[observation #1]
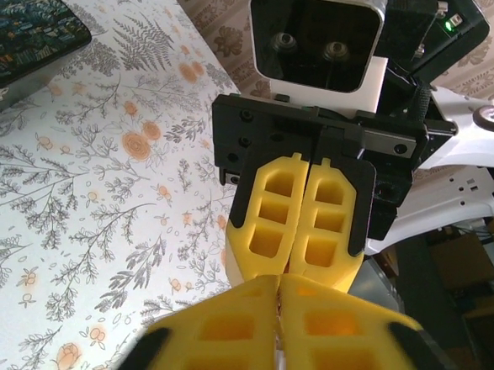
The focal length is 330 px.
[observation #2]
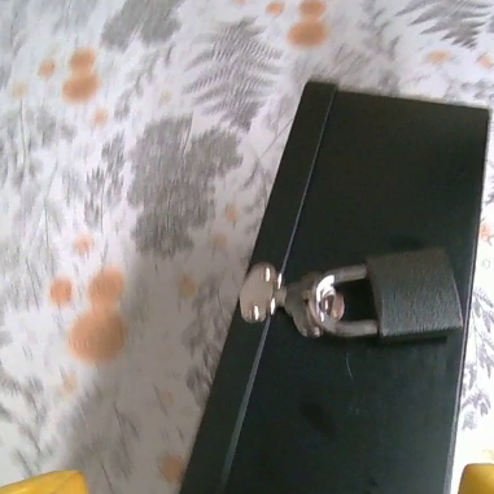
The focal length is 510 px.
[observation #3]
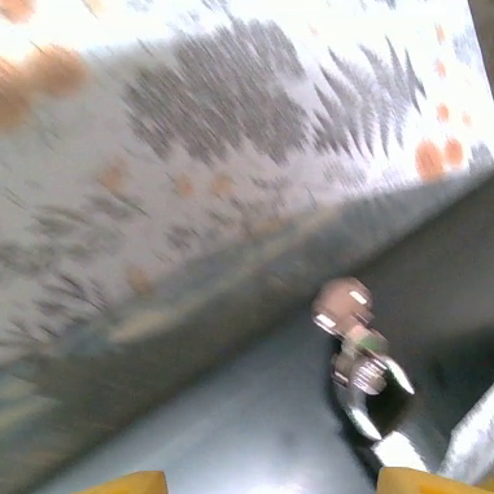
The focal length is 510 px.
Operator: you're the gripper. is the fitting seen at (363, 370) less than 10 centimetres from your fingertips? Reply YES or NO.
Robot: YES
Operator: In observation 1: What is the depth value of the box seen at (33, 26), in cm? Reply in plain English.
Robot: About 26.3 centimetres from the camera.
